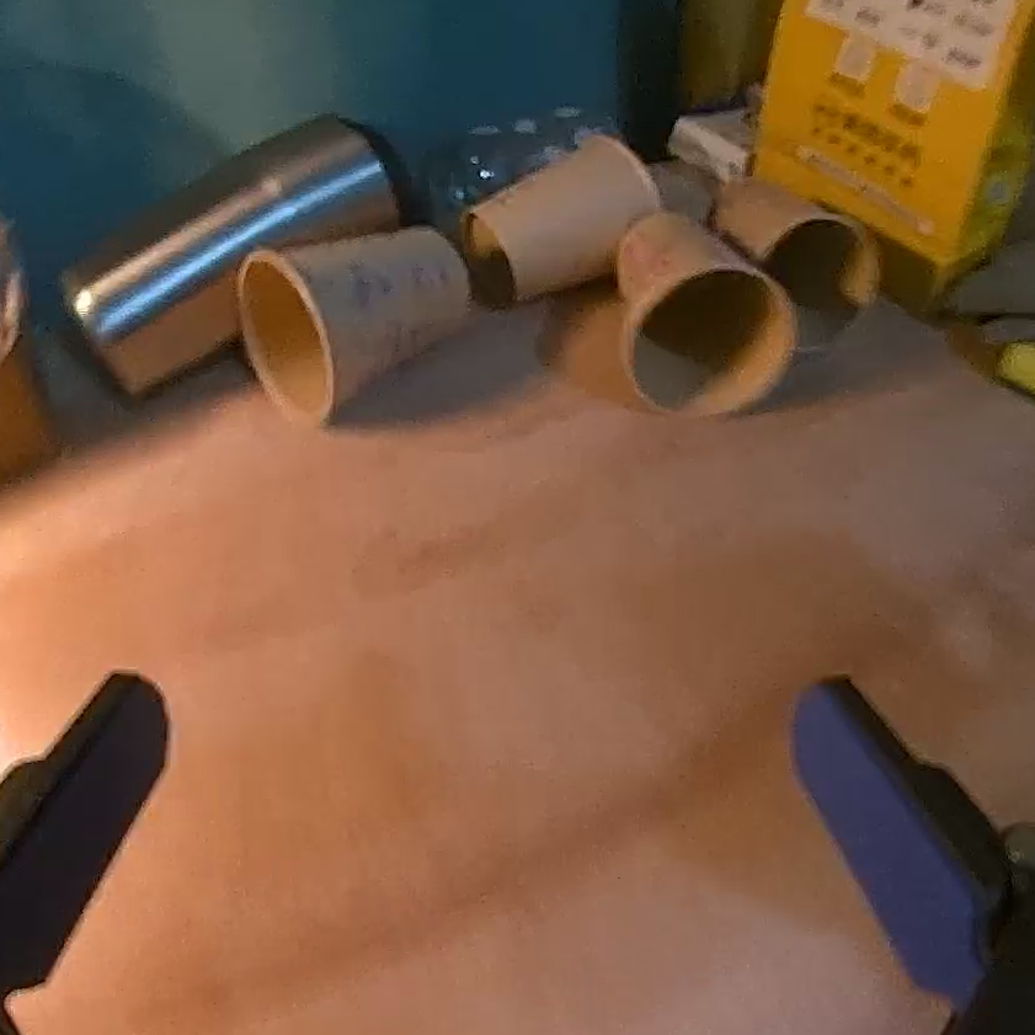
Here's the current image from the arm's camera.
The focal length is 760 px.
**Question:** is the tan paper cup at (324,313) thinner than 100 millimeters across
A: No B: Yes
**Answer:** B

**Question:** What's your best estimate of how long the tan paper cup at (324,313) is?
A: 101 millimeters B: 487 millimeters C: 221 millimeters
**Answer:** A

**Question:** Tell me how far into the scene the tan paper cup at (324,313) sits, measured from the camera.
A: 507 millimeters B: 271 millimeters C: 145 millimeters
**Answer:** B

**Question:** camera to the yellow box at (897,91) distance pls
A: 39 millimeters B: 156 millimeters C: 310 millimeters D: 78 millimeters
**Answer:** C

